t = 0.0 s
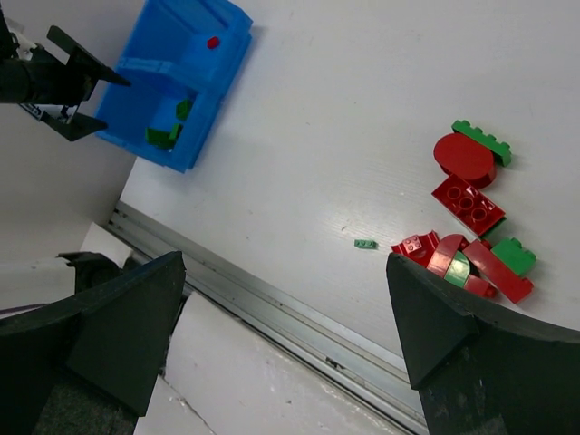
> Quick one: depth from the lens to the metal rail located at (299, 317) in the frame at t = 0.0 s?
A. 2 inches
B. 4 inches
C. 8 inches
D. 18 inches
D
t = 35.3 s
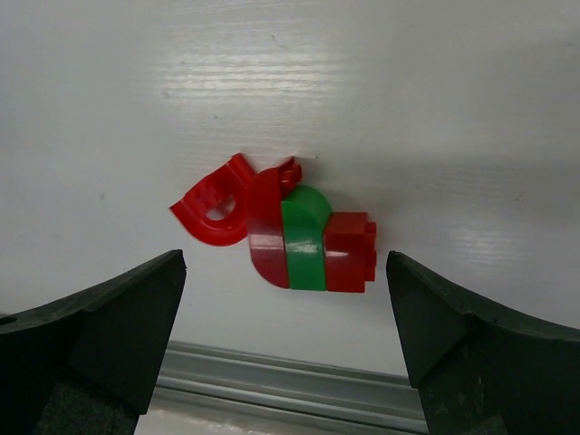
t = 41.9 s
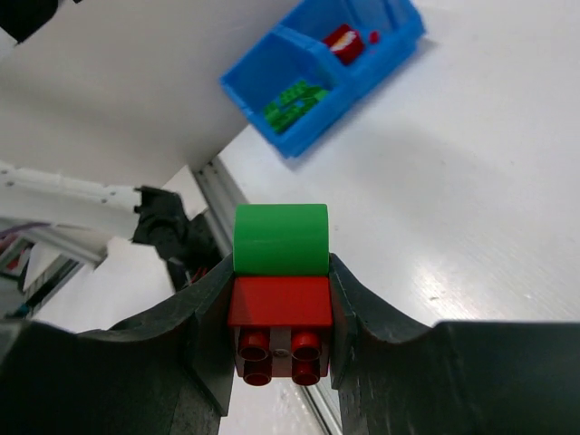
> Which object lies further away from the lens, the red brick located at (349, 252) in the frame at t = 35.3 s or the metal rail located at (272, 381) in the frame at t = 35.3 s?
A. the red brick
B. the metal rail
B
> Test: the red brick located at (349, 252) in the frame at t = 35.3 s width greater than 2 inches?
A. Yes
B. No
B
